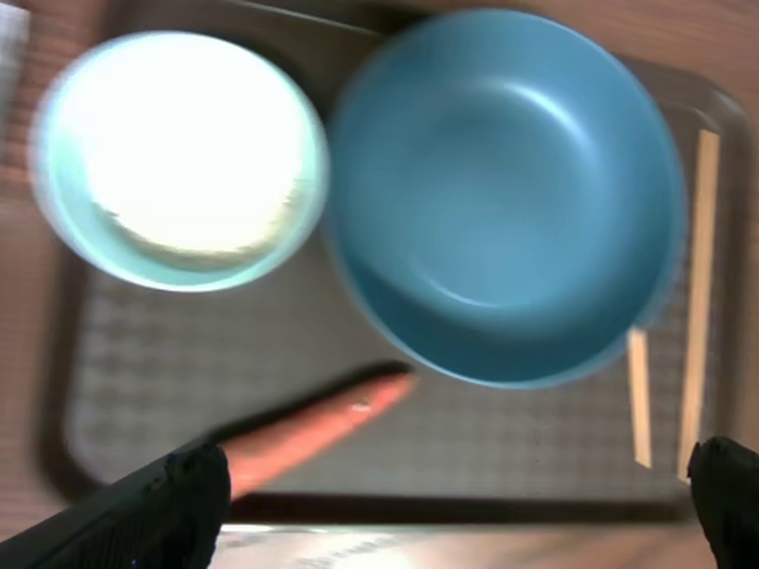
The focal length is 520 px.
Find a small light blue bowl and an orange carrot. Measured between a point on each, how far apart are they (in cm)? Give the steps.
Small light blue bowl: at (181, 158), depth ≈ 26.4 cm
Orange carrot: at (315, 430), depth ≈ 26.6 cm
Difference across the image ≈ 15.7 cm
Depth difference = 26.6 − 26.4 = 0.2 cm
Distance = √(difference across the image² + depth difference²) = √(15.7² + 0.2²) = 15.7 cm
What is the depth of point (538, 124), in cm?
32.3
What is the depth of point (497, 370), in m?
0.279
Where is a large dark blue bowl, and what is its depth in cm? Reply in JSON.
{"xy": [505, 199], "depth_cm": 31.9}
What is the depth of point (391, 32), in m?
0.307
